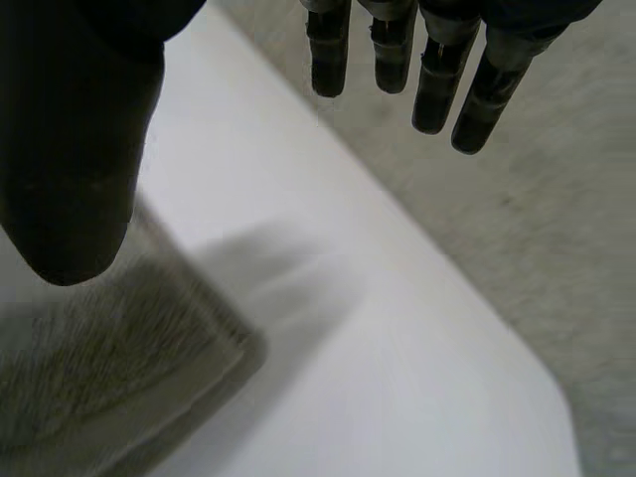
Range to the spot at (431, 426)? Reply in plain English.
Around 30.3 cm.

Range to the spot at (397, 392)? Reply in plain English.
Around 31.0 cm.

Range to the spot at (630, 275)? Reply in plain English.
Around 45.8 cm.

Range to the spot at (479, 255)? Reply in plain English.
Around 53.1 cm.

